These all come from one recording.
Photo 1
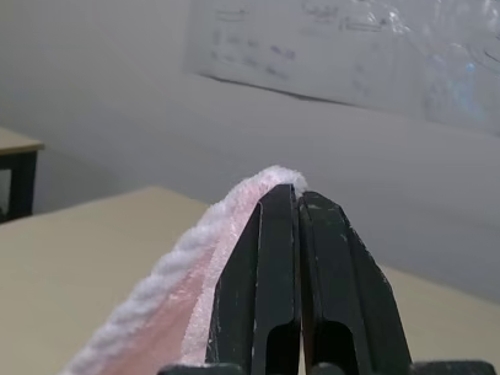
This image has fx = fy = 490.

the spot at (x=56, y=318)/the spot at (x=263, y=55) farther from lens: The spot at (x=263, y=55)
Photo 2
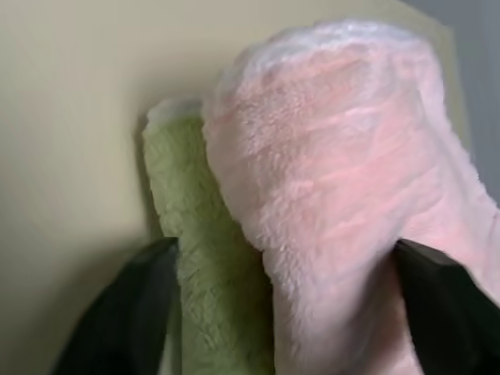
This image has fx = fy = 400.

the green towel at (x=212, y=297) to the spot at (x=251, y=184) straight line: 0.043 metres
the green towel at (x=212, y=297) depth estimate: 0.130 metres
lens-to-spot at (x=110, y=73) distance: 0.147 metres
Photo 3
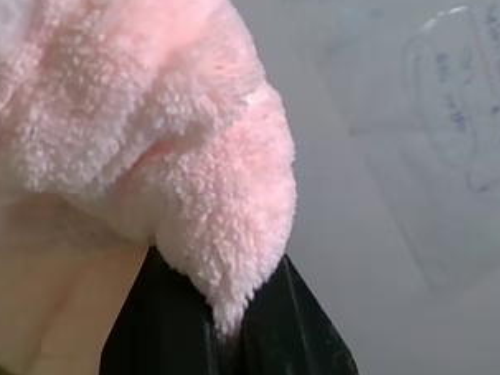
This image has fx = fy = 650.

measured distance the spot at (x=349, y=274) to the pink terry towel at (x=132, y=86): 1.440 metres
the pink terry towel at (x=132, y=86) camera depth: 0.105 metres
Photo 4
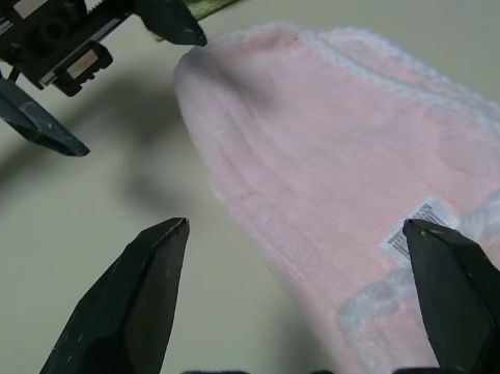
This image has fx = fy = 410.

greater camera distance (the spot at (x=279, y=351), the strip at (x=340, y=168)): The strip at (x=340, y=168)
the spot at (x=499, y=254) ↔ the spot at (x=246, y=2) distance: 0.312 metres
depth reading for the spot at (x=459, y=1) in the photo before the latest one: 1.302 metres
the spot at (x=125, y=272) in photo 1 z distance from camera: 0.750 metres
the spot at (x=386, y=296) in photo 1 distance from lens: 0.086 metres
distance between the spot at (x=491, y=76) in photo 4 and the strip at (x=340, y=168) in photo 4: 0.100 metres
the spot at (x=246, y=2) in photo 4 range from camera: 0.372 metres
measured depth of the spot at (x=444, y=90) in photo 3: 1.364 metres
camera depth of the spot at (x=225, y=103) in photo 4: 0.260 metres
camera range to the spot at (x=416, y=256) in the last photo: 0.116 metres
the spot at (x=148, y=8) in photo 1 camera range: 1.464 metres
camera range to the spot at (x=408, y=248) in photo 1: 1.241 metres
